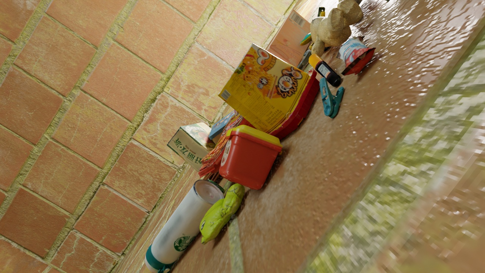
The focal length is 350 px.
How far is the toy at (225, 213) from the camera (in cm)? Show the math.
Edges: (244, 187), (201, 241)
True size across the view ≈ 11.0 cm
Apparent size = √((244 - 201)² + (241 - 187)²) = 69 px
Distance from the camera = focal length · true size / apparent size = 350 · 11.0 / 69 = 55.8 cm
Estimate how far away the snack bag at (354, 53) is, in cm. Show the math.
Edges: (372, 47), (344, 75)
True size across the view ≈ 4.8 cm
Apparent size = √((372 - 344)² + (75 - 47)²) = 40 px
Distance from the camera = focal length · true size / apparent size = 350 · 4.8 / 40 = 42.0 cm
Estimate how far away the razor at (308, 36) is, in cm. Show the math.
Edges: (324, 7), (303, 45)
True size across the view ≈ 10.8 cm
Apparent size = √((324 - 303)² + (45 - 7)²) = 43 px
Distance from the camera = focal length · true size / apparent size = 350 · 10.8 / 43 = 87.9 cm
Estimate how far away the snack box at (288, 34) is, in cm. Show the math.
Edges: (304, 18), (280, 58)
True size across the view ≈ 11.7 cm
Apparent size = √((304 - 280)² + (58 - 18)²) = 47 px
Distance from the camera = focal length · true size / apparent size = 350 · 11.7 / 47 = 87.1 cm
